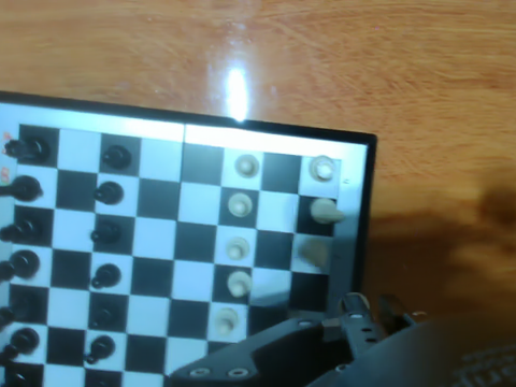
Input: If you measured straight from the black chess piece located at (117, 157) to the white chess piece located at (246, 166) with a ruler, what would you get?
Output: Roughly 7.0 cm.
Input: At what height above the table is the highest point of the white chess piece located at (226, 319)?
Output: Its top is 1.5 cm up.
